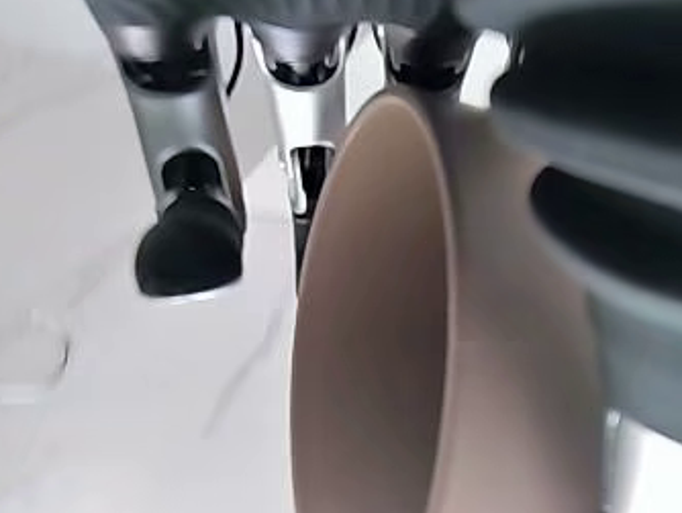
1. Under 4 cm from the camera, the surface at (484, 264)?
No.
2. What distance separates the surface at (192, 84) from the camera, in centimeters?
The depth is 12.4 cm.
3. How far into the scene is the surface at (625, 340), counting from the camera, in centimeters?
The depth is 6.5 cm.
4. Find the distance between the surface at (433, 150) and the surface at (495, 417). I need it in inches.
My estimate is 1.6 in.
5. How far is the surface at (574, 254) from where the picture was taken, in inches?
The camera is 2.5 in from the surface at (574, 254).
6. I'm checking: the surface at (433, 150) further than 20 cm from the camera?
No.
